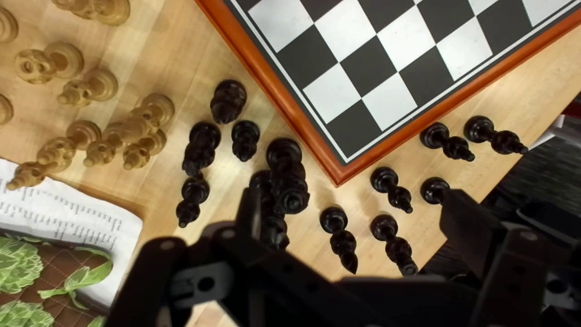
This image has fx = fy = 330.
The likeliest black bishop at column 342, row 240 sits 325 millimetres from the camera.
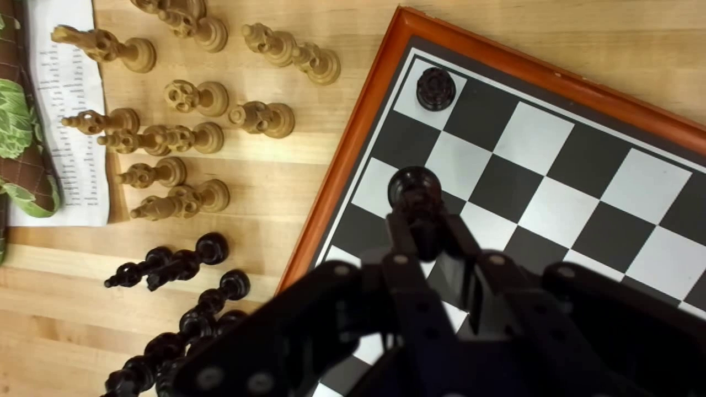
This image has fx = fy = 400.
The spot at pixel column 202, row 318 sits 385 millimetres from the camera.
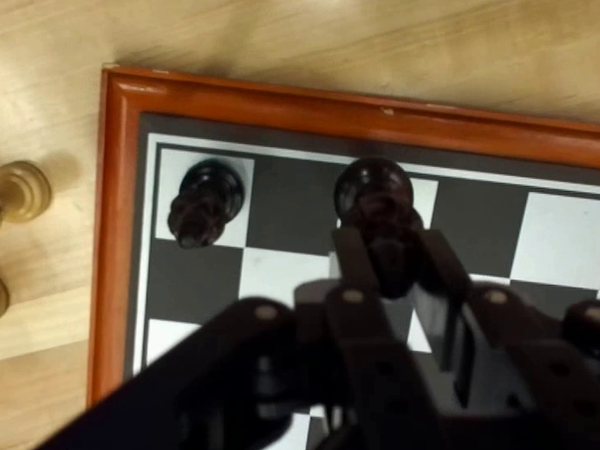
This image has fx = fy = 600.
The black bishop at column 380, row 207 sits 182 millimetres from the camera.
